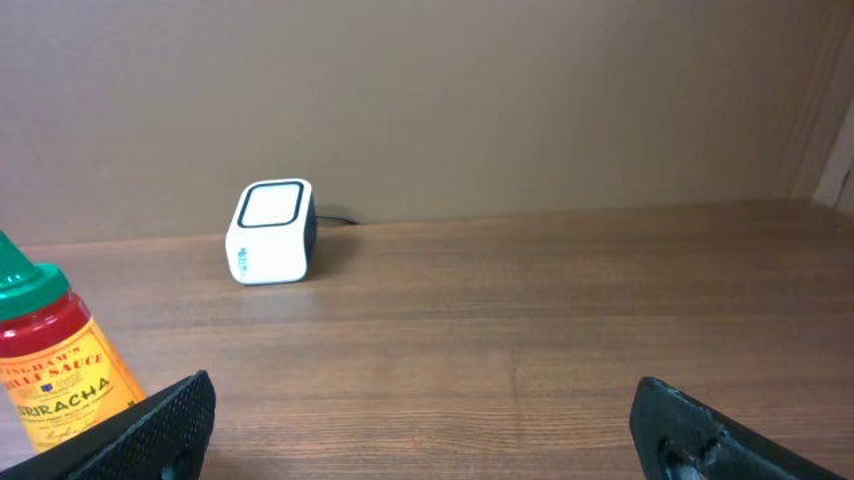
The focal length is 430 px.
If the robot grabbed at the view's centre and missed the sriracha bottle near (70,382), on which side of the sriracha bottle near (70,382) did that attempt land, left or right?
Answer: right
Which direction, right or left, would you tug the green lid near (34,284) to get it nearer the middle of the image?
Answer: right
For the sriracha bottle near (70,382) to be deleted by the crop, which half of the frame should be trimmed off, right or left?
Answer: left
Suppose the green lid near (34,284) gets flicked horizontally so it crosses the whole picture before leaving. Does it go left or right?
Answer: right
